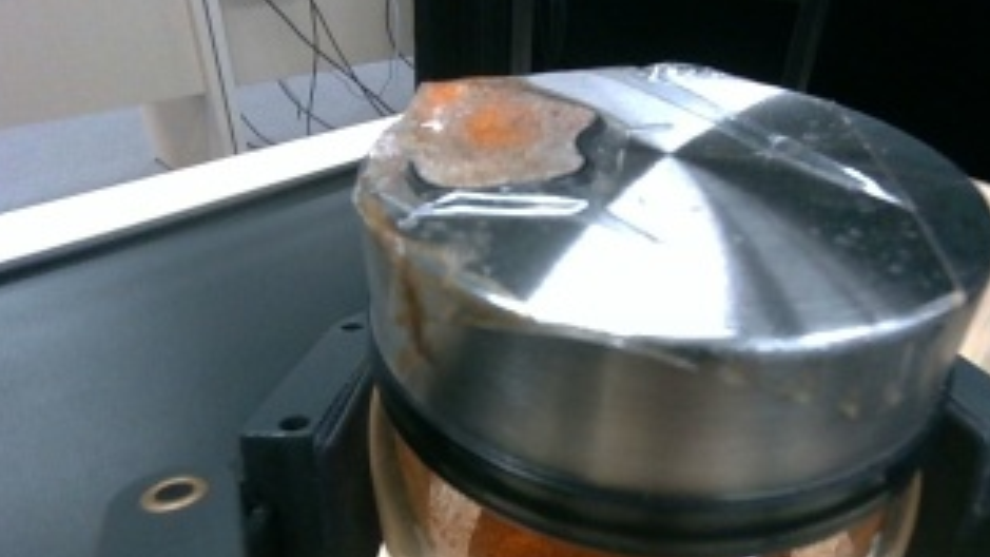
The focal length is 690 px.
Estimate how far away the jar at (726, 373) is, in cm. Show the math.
Physical size: about 5.6 cm
Edges: (377, 373), (947, 373)
Size in the image = 947 - 377 = 570 px
Distance from the camera = focal length * physical size / size in the image = 690 * 5.6 / 570 = 6.8 cm
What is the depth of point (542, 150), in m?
0.08
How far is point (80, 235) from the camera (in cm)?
36.3
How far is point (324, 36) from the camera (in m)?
1.61
